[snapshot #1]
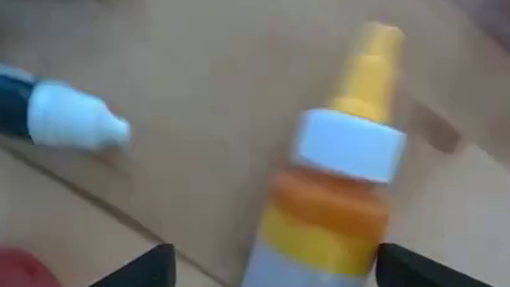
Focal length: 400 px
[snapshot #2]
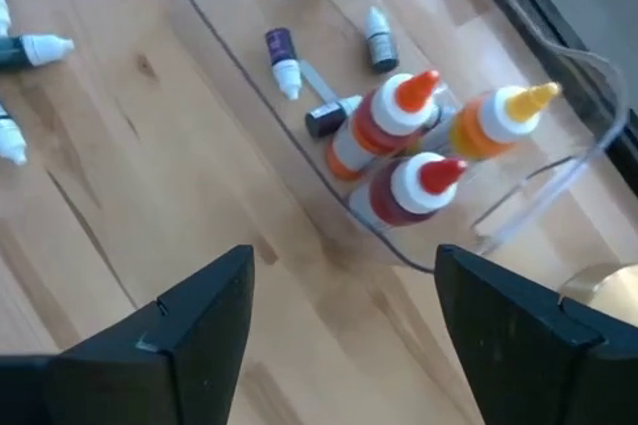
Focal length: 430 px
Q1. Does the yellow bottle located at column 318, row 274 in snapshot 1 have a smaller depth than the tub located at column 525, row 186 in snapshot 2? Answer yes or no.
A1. yes

